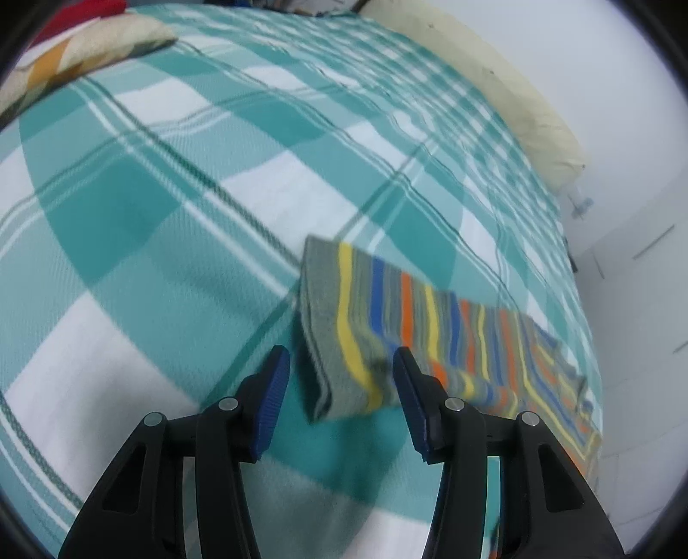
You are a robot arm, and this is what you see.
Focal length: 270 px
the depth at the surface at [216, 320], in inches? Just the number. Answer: 4.2
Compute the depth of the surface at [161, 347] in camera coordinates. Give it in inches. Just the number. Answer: 3.4
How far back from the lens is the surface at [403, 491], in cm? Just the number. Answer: 10.8
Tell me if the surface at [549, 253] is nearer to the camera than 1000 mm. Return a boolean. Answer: True
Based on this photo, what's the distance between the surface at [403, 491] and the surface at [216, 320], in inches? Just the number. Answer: 5.1
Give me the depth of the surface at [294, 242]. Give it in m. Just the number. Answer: 0.147
